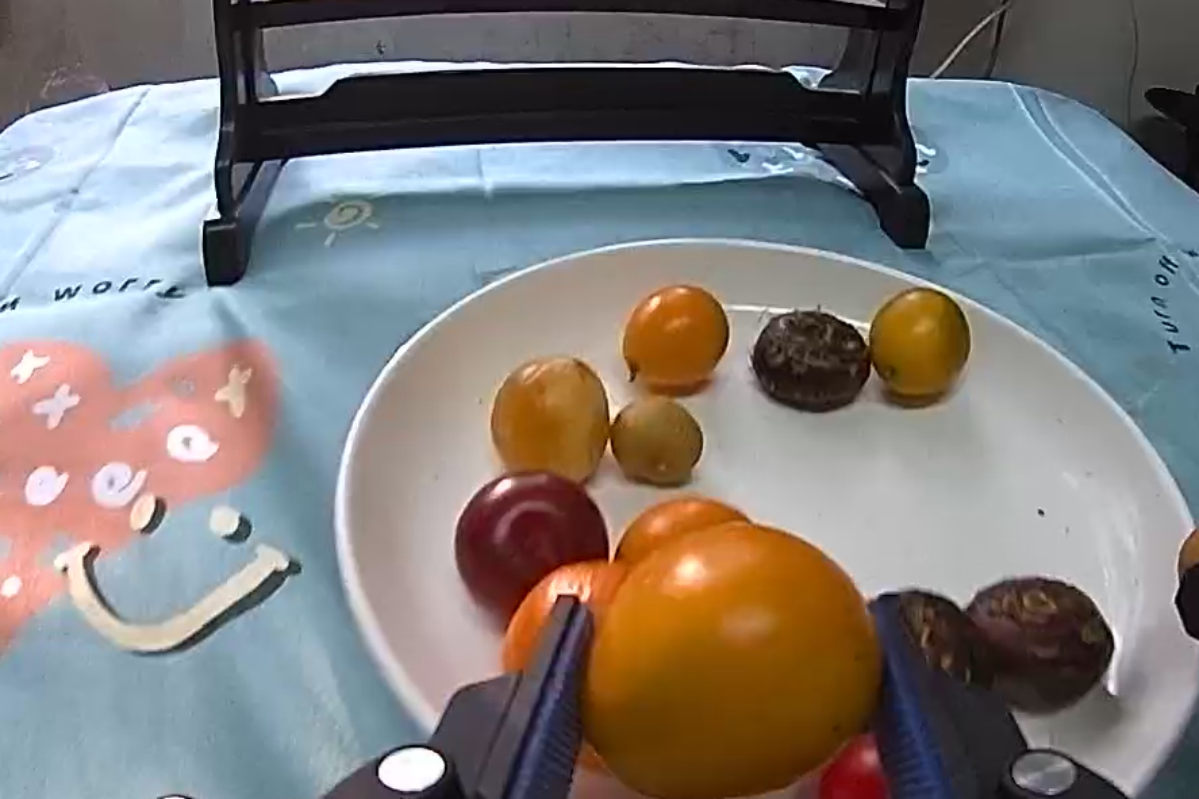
Which border of the frame, right or left, lies furthest from the white oval plate seen at (1029, 475)? Format: JSON
Answer:
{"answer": "left"}
If the gripper is at the image centre, which way, left or right, must it move in the image to reach the white oval plate seen at (1029, 475)? Format: JSON
Answer:
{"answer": "right"}
